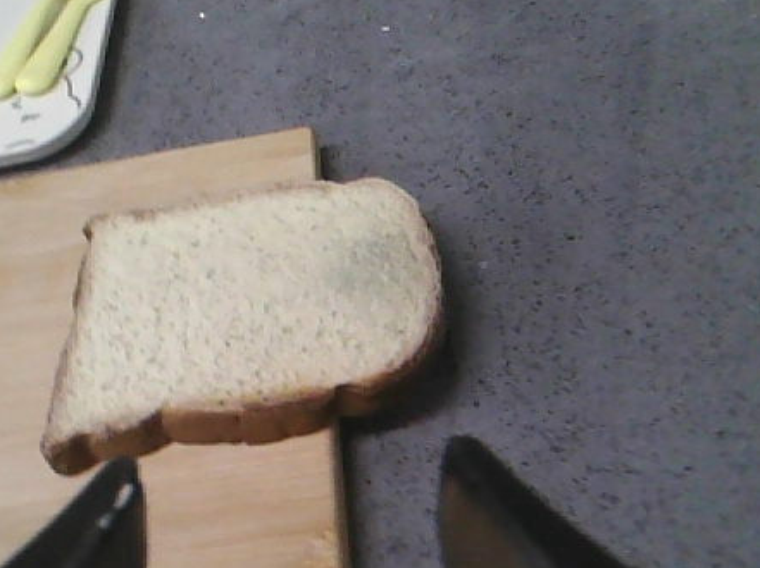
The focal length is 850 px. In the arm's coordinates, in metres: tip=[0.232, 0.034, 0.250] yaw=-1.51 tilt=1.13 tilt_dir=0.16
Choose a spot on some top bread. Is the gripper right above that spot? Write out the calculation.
Top bread: pixel (250, 317)
Spot straight below the gripper: below the picture
Error right in the picture ≈ -0.043 m
Error up in the picture ≈ 0.139 m
Picture right, in the arm's axes = (cos(yaw), sin(yaw)) = (cos(-1.51), sin(-1.51)) = (0.061, -0.998)
Picture up, in the arm's axes = (-sin(yaw), cos(yaw)) = (0.998, 0.061)
Move = error right × picture right + error up × picture up = -0.043 × (0.061, -0.998) + 0.139 × (0.998, 0.061) = (0.136, 0.051) m
New position = tip + move = (0.232, 0.034) + (0.136, 0.051) = (0.368, 0.085) m
Length of the move = √(0.136² + 0.051²) = 0.145 m
Lined up (within 0.02 m)? 0.145 ≥ 0.02, so no
